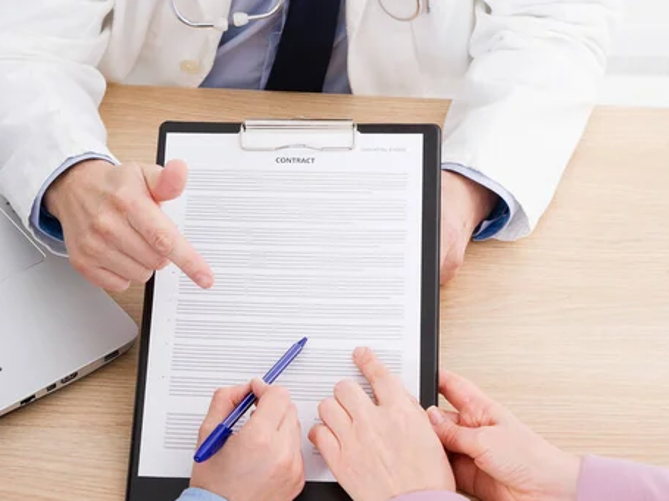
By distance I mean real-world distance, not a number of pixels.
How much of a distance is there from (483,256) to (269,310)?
25cm

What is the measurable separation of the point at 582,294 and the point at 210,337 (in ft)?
1.19

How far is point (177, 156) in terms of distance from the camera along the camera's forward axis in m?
0.88

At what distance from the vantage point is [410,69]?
4.00 feet

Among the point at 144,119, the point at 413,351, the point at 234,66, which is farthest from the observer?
the point at 234,66

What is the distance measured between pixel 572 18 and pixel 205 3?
420 millimetres

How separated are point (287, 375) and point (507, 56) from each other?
18.4 inches

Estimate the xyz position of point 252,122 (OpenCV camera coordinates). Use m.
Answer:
(-0.07, -0.12, 0.87)

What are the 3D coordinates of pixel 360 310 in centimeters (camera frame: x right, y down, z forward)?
(2, 5, 83)

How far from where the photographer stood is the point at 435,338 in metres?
0.82

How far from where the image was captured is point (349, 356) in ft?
2.67

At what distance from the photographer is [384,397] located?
791 millimetres

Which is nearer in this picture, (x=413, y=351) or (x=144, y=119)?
(x=413, y=351)

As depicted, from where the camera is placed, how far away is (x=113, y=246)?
849 mm

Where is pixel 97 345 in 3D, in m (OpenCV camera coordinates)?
(-0.21, 0.09, 0.86)

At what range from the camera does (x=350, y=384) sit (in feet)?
2.60

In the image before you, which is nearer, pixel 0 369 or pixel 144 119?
pixel 0 369

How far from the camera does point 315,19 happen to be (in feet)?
3.79

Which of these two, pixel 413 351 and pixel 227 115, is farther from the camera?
pixel 227 115

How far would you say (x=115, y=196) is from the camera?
2.79 ft

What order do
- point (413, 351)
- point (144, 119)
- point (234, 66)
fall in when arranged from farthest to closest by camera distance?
1. point (234, 66)
2. point (144, 119)
3. point (413, 351)

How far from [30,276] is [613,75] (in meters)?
1.47

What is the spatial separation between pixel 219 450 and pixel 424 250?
244mm
